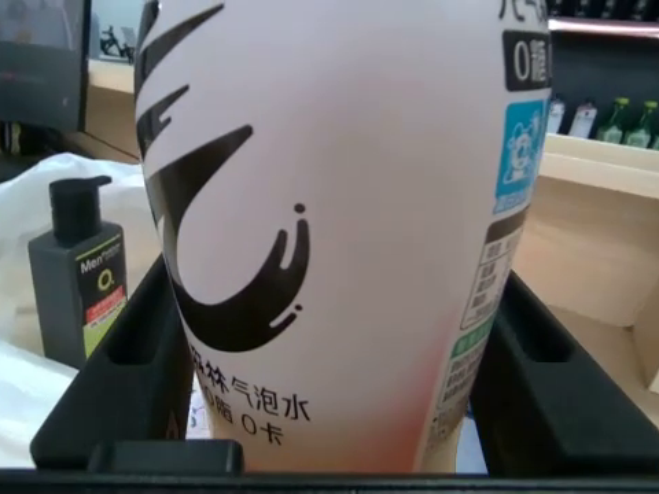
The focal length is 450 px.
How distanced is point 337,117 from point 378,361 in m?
0.038

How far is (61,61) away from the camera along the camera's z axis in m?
0.542

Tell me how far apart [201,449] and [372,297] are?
0.031 m

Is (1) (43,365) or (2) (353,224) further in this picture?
(1) (43,365)

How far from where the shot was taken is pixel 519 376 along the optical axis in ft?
0.265

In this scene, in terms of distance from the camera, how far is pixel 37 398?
0.254m

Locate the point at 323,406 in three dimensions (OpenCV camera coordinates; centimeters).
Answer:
(-0.1, 2.6, 7.4)

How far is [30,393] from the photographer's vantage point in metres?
0.255

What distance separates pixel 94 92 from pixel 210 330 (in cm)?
73.5

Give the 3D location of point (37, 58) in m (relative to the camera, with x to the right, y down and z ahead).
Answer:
(-0.374, -0.243, 0.543)

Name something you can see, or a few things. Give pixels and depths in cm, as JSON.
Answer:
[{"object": "bottle", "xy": [334, 218], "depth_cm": 5.8}]

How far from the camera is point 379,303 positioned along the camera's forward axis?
2.56 inches

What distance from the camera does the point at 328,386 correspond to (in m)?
0.072

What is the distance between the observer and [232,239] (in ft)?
0.204

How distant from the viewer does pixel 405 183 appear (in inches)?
2.24

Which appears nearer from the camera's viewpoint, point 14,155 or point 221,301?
point 221,301

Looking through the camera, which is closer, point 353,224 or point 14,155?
point 353,224

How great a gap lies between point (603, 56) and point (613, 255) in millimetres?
1518
